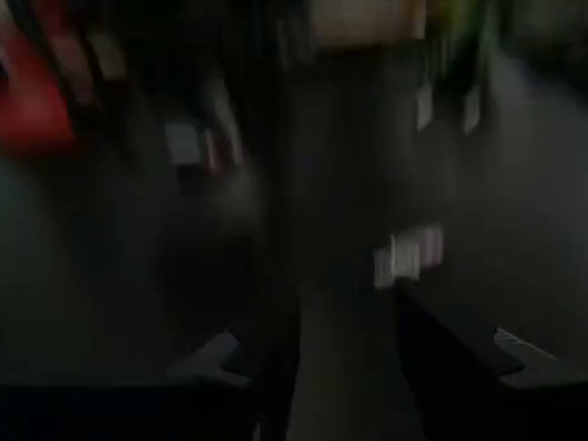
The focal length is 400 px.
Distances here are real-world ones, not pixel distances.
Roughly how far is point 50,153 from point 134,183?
5.44 inches

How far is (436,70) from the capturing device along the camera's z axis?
0.505 meters

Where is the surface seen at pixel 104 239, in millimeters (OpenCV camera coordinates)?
(-153, 15, 328)

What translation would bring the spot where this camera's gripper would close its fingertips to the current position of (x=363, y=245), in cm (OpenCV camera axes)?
(3.7, -0.1, 18.3)

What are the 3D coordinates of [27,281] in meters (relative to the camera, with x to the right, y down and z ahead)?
(-0.197, 0.045, 0.300)

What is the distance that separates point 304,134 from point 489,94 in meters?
0.223

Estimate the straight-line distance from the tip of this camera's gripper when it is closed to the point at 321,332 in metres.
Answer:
0.139

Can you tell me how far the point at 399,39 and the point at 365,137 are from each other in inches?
11.28

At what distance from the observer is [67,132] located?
0.459 meters

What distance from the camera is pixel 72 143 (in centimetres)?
46.3

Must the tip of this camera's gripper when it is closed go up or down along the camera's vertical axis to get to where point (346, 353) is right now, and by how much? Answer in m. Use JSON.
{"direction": "down", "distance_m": 0.057}

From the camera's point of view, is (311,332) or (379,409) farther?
(311,332)

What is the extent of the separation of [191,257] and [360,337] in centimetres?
14.0

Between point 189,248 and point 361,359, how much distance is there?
0.158 metres

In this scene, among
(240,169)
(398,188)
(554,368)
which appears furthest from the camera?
(240,169)

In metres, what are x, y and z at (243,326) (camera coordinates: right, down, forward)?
(-0.009, 0.020, 0.075)

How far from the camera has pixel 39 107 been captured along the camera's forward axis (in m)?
0.473

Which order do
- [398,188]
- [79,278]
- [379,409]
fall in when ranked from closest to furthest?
[379,409], [79,278], [398,188]

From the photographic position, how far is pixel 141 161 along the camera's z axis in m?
0.418

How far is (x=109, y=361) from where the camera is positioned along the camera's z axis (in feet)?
0.787

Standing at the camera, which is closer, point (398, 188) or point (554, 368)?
point (554, 368)

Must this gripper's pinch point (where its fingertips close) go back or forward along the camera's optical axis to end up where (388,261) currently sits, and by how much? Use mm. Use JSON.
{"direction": "forward", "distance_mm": 159}

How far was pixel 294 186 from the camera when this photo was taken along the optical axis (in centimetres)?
35.6

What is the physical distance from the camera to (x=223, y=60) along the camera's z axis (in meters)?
0.285

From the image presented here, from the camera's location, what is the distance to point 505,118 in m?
0.410

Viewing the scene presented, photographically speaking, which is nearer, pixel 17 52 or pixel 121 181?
pixel 121 181

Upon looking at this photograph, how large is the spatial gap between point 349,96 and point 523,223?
0.884 ft
